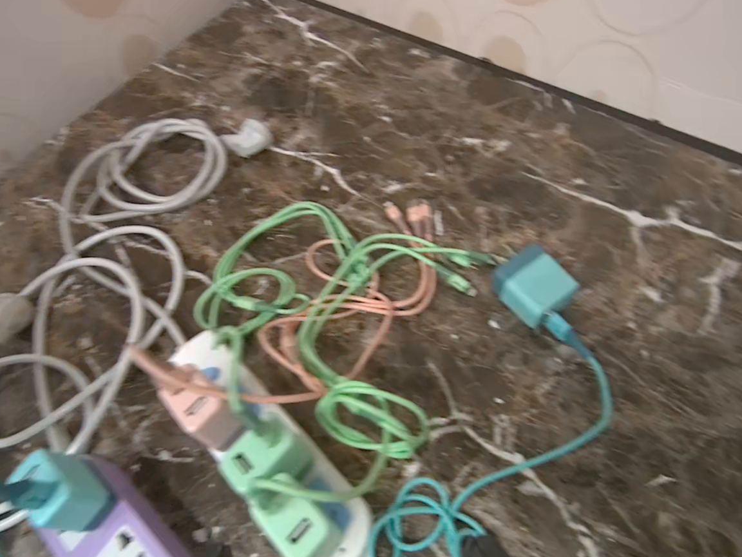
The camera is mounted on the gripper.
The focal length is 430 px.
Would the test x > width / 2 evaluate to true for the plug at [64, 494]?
no
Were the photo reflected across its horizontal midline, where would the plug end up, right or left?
left
